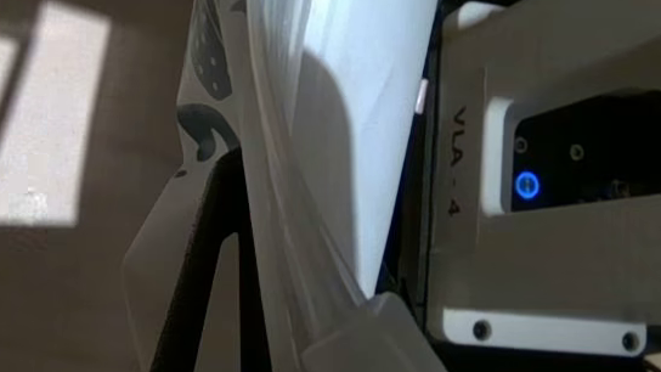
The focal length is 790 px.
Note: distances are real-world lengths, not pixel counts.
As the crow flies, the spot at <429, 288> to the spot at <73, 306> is 279 millimetres.
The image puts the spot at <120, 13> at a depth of 263 millimetres.
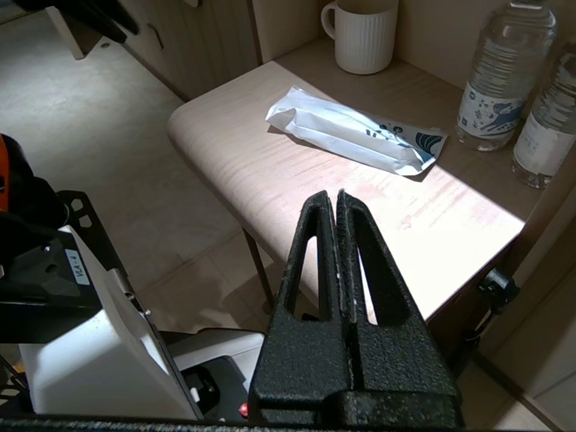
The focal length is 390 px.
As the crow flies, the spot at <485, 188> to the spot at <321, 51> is 377 millimetres.
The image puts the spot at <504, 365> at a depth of 918 millimetres.
